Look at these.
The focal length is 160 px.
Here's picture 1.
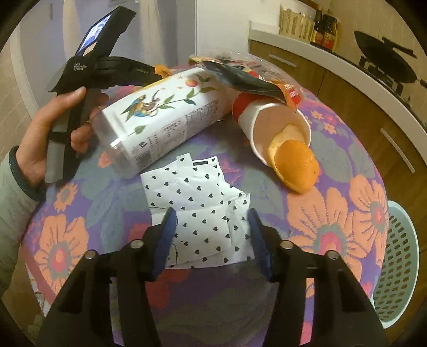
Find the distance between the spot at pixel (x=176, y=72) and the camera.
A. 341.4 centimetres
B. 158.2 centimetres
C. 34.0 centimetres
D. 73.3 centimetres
C. 34.0 centimetres
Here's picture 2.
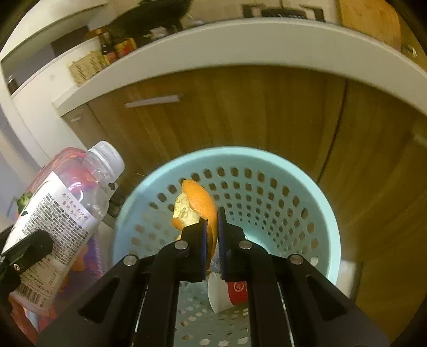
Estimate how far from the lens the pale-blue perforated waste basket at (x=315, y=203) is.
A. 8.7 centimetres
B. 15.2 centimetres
B. 15.2 centimetres
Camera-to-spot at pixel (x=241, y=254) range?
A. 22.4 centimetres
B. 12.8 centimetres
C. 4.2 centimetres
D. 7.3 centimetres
D. 7.3 centimetres
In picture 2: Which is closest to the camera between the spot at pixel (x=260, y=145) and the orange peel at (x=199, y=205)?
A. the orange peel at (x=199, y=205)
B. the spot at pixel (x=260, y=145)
A. the orange peel at (x=199, y=205)
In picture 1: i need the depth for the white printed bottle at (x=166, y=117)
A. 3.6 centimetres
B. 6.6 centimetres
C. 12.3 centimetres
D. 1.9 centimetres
C. 12.3 centimetres
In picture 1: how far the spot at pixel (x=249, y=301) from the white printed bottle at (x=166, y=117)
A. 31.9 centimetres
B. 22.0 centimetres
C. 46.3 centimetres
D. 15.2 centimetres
D. 15.2 centimetres
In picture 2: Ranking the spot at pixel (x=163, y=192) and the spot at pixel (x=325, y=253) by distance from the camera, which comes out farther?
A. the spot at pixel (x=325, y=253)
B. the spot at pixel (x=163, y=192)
B. the spot at pixel (x=163, y=192)
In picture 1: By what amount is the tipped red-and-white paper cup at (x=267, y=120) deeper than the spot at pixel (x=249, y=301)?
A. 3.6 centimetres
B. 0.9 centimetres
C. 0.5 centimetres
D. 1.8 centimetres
A. 3.6 centimetres
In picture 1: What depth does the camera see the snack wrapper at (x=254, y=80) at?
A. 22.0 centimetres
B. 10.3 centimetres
B. 10.3 centimetres
